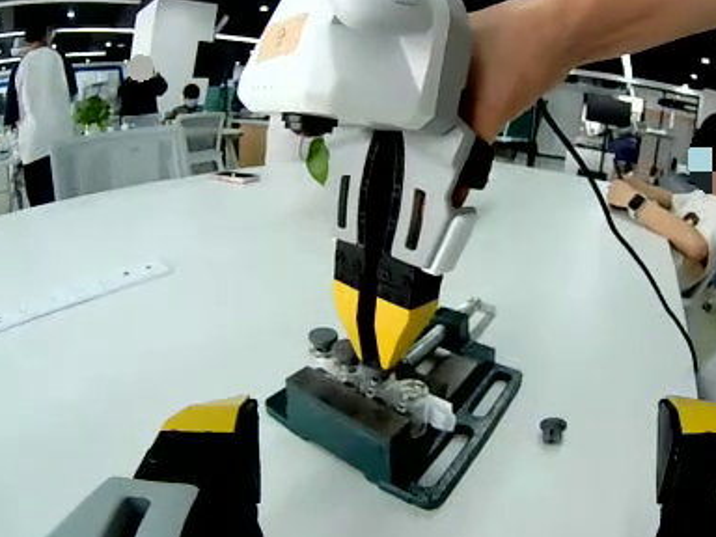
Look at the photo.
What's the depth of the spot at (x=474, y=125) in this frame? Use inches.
6.0 inches

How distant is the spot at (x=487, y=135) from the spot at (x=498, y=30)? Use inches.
1.8 inches

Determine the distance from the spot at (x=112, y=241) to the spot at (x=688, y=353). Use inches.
33.3 inches

